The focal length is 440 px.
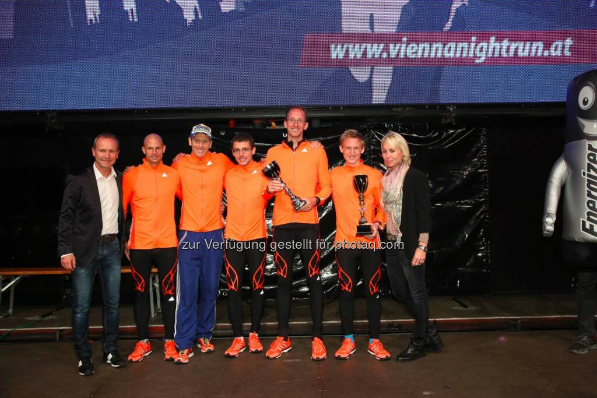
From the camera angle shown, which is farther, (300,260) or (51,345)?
(300,260)

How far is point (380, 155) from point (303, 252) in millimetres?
2000

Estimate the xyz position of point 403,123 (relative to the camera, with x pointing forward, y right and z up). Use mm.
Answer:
(5238, 1260, 901)

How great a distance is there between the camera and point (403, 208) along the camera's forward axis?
3.70 m

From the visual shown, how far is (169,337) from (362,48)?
3.41 meters

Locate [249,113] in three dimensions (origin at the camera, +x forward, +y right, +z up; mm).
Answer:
(4680, -527, 917)

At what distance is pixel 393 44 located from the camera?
4.54 meters

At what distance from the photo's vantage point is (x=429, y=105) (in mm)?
4629

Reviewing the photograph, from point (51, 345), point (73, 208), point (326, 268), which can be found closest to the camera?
point (73, 208)

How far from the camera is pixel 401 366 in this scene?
364 centimetres

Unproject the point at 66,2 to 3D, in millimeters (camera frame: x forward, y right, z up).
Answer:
(4477, -2372, 2011)

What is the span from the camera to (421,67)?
456 cm

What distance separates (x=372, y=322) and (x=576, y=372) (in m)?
1.62

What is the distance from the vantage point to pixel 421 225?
3.65 meters

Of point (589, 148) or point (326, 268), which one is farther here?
point (326, 268)

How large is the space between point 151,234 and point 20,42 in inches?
103

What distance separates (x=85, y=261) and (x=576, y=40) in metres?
5.17

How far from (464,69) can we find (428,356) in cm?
290

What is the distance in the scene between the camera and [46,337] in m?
4.53

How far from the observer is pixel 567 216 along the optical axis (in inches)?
154

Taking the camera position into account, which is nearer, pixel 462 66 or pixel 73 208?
pixel 73 208

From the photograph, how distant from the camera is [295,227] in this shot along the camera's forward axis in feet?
12.5

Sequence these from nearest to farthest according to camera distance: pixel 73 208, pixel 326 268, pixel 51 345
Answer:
pixel 73 208 < pixel 51 345 < pixel 326 268
